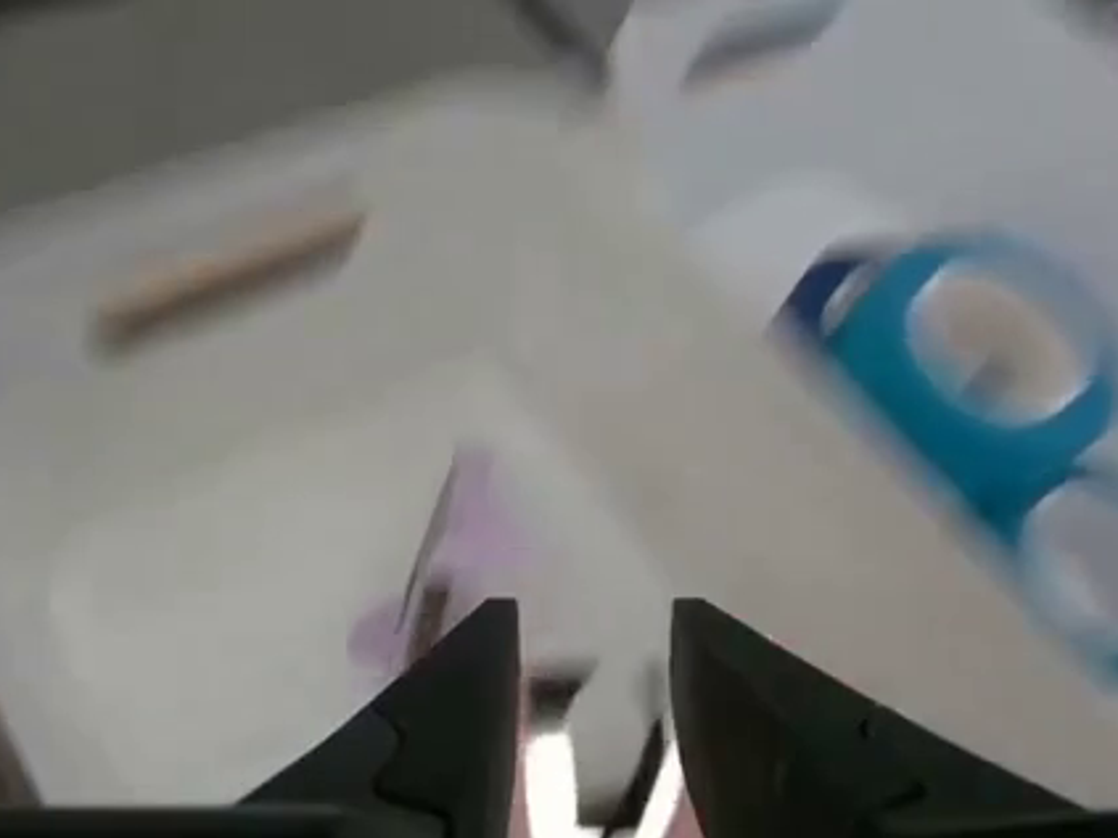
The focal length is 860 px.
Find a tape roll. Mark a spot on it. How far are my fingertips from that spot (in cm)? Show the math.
Where the fingertips would meet: at (600, 633), depth ≈ 11.0 cm
Tape roll: at (958, 321), depth ≈ 19.9 cm
Ahead = object depth - fingertip depth = 19.9 - 11.0 = 8.9 cm
Right of the fingertips ≈ 9.2 cm
Down from the fingertips ≈ -5.7 cm
Total distance = √(ahead² + right² + down²) = √(8.9² + 9.2² + (-5.7)²) = 14.0 cm
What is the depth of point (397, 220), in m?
0.17
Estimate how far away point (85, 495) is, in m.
0.17
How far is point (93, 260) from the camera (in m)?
0.14
